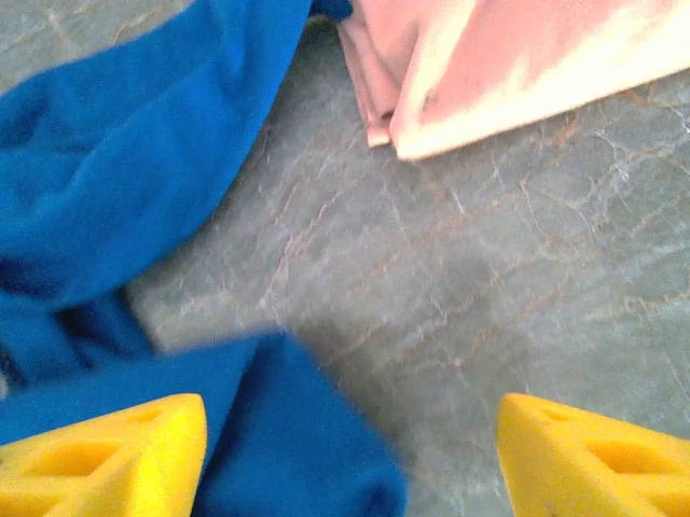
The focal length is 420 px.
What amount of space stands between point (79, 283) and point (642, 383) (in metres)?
0.232

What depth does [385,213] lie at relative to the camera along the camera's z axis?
6.99 inches

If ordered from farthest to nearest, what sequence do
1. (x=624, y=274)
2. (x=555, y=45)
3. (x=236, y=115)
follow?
(x=236, y=115) > (x=624, y=274) > (x=555, y=45)

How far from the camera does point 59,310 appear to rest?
19.3 centimetres

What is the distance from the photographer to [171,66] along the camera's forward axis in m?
0.198

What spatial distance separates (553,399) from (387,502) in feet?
0.237

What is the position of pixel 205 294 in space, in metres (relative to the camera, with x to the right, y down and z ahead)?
(-0.067, 0.018, 0.195)

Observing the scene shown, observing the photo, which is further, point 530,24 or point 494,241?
point 494,241

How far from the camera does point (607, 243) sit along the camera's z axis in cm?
15.7

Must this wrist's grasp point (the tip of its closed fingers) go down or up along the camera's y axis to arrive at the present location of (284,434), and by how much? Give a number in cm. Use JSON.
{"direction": "down", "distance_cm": 3.0}

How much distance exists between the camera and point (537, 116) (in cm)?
14.6

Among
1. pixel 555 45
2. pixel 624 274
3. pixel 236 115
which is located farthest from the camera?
pixel 236 115

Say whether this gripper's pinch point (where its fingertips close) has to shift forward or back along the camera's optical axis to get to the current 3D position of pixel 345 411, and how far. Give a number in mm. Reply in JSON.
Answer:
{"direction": "forward", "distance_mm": 62}

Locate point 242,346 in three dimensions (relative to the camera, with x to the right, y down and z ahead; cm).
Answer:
(-4.1, 3.5, 16.2)

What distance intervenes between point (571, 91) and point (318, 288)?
0.119 meters

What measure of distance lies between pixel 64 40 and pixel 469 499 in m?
0.298

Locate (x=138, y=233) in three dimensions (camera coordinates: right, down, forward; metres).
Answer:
(-0.092, -0.010, 0.184)

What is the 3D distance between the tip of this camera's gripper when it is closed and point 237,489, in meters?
0.082

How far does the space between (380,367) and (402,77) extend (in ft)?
0.371

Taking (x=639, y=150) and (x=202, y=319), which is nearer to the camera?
(x=639, y=150)

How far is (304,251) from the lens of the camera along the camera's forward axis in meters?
0.185

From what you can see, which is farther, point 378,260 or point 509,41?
point 378,260

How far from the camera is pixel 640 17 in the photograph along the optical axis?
12.9 centimetres

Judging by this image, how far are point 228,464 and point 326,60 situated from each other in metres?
0.171

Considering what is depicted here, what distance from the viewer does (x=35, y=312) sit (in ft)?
0.619

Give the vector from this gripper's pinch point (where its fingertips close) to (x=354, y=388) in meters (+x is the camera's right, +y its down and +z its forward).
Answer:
(0.002, 0.020, 0.082)

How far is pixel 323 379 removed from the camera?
0.535 ft
